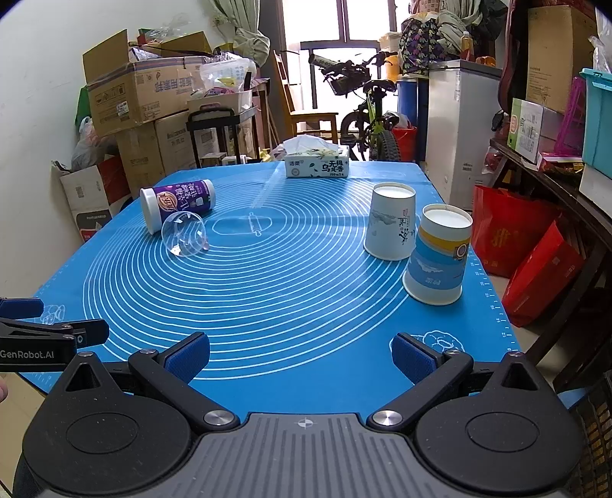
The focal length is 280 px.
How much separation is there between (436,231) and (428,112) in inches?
75.53

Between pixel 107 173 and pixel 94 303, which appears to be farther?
pixel 107 173

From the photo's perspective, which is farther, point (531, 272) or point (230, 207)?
point (531, 272)

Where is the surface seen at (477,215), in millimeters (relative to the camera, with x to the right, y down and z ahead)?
(704, -224, 1009)

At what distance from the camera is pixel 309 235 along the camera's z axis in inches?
15.90

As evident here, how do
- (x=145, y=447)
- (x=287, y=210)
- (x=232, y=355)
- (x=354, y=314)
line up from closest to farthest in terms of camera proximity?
(x=145, y=447) < (x=232, y=355) < (x=354, y=314) < (x=287, y=210)

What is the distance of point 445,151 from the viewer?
1.432 m

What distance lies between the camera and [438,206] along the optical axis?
0.266 m

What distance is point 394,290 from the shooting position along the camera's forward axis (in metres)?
0.299

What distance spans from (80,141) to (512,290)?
1.882 metres

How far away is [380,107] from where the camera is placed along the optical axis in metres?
1.017

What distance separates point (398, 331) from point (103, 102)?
1133 millimetres

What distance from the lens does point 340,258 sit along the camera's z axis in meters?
0.352

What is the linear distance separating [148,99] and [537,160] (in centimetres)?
133.7

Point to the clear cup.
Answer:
(184,235)

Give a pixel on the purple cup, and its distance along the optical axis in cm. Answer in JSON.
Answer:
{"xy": [177, 202], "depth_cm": 43.2}

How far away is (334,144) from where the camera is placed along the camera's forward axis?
21.37 inches

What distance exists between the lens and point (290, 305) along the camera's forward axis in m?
0.292

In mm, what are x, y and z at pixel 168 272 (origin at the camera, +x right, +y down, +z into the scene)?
(-185, 4, 355)
